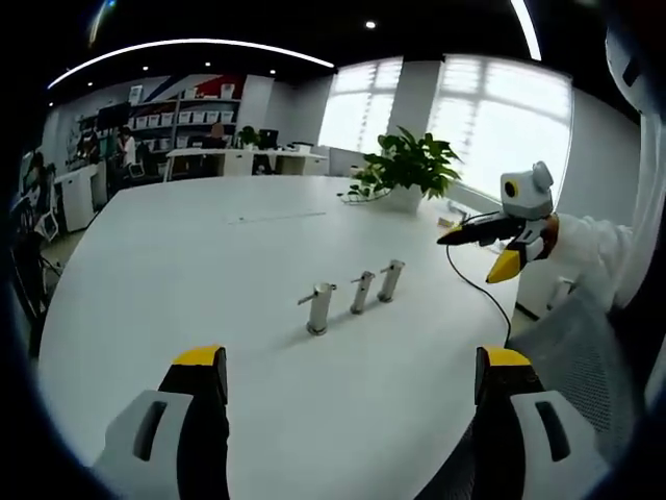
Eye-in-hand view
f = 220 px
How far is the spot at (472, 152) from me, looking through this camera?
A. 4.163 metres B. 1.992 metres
B.

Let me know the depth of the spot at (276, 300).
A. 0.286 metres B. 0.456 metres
A.

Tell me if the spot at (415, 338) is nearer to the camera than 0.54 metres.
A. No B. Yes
B.

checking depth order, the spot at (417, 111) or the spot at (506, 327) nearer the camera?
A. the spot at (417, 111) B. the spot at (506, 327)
B.

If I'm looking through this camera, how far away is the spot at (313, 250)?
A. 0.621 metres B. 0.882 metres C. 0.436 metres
C.

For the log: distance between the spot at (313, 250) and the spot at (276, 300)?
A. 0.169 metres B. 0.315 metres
A.

